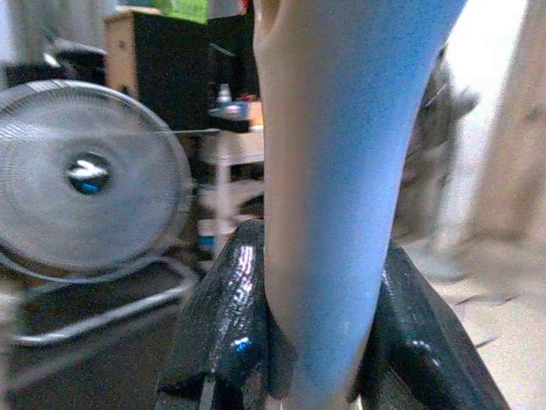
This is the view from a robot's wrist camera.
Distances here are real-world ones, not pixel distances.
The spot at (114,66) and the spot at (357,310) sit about 45.0 inches from each other.
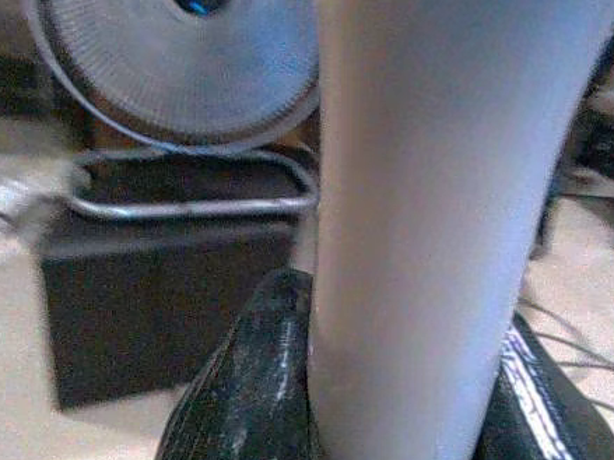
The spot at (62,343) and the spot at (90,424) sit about 5.6 inches from each other.
